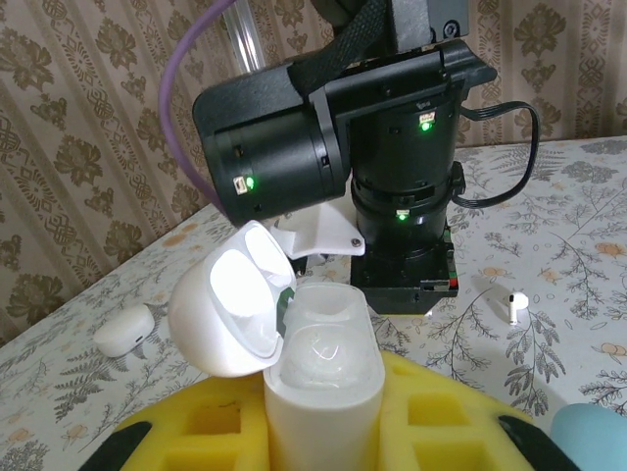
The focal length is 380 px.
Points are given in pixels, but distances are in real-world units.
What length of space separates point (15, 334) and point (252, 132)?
19.73 inches

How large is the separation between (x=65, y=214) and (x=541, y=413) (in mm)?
588

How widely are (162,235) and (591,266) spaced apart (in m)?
0.611

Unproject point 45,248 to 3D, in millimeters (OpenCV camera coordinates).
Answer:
(-364, 17, 507)

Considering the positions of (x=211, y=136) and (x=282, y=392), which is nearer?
(x=282, y=392)

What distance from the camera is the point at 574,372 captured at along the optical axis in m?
0.250

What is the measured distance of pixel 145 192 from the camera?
0.634m

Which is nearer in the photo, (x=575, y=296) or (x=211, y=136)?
(x=211, y=136)

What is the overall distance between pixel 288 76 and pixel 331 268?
0.946ft

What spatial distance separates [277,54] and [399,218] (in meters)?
0.704

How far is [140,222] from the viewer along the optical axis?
0.628m

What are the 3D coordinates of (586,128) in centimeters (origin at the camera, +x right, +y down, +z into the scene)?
(43.9, -17.6, 61.5)

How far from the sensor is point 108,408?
0.323 m

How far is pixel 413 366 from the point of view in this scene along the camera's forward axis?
7.8cm

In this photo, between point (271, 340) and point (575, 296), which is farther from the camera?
point (575, 296)

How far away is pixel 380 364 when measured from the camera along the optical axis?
0.214ft

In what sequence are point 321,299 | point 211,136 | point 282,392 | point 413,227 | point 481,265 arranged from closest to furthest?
point 282,392 < point 321,299 < point 211,136 < point 413,227 < point 481,265

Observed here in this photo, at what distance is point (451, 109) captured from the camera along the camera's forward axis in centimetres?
17.2

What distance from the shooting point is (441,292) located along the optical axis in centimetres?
23.3

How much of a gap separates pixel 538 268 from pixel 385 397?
340mm

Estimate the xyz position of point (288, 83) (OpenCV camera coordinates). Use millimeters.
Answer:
(-12, -66, 166)

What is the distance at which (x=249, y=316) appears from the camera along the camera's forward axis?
68mm

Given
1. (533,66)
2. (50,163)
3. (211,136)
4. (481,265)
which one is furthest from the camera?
(533,66)
